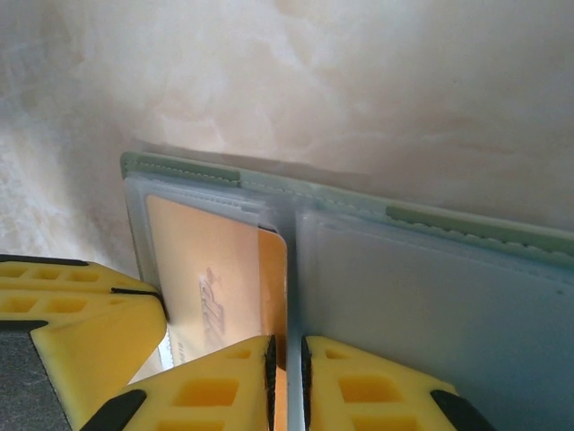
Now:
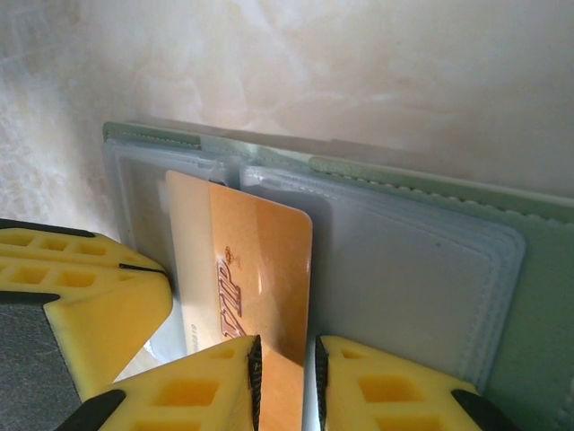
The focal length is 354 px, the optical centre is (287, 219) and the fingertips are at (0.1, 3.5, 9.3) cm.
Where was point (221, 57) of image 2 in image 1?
[247, 96]
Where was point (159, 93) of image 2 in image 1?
[174, 132]
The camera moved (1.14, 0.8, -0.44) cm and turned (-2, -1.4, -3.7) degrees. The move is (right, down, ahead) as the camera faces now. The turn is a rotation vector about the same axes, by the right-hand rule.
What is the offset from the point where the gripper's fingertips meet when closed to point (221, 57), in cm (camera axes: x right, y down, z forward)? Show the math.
Same point in image 1: (247, 96)
Lens distortion: small
Corrected for the turn = (247, 96) rotated by (2, 1.4, 3.7) degrees = (264, 80)
Parallax in x = 264 - 221 = 43 px
Pixels from centre = 264 - 287 = -23 px
Depth = (focal length * move right - pixels from centre * move ahead) / parallax = (354 * 1.14 - (-23) * (-0.44)) / 43 = (403.56 - 10.12) / 43 = 393.44 / 43 = 9.1 cm
Right of the camera = (x - centre x) * depth / focal length = (221 - 287) * 9.1 / 354 = -1.7 cm
Down from the camera = (y - centre y) * depth / focal length = (57 - 219) * 9.1 / 354 = -4.2 cm
From the fingertips = (right, down, depth) - fingertips = (-1.7, -4.2, 9.1) - (0.1, 3.5, 9.3) = (-1.8, -7.7, -0.2) cm
Is that point where the fingertips would close? no
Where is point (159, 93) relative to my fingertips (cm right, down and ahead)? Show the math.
Same point in image 1: (174, 132)
Lens distortion: small
Corrected for the turn = (174, 132) rotated by (2, 1.4, 3.7) degrees = (189, 113)
Parallax in x = 189 - 159 = 30 px
Pixels from centre = 189 - 287 = -98 px
Depth = (focal length * move right - pixels from centre * move ahead) / parallax = (354 * 1.14 - (-98) * (-0.44)) / 30 = (403.56 - 43.12) / 30 = 360.44 / 30 = 12.0 cm
Right of the camera = (x - centre x) * depth / focal length = (159 - 287) * 12.0 / 354 = -4.3 cm
Down from the camera = (y - centre y) * depth / focal length = (93 - 219) * 12.0 / 354 = -4.3 cm
From the fingertips = (right, down, depth) - fingertips = (-4.3, -4.3, 12.0) - (0.1, 3.5, 9.3) = (-4.4, -7.8, 2.7) cm
Is that point where the fingertips would close? no
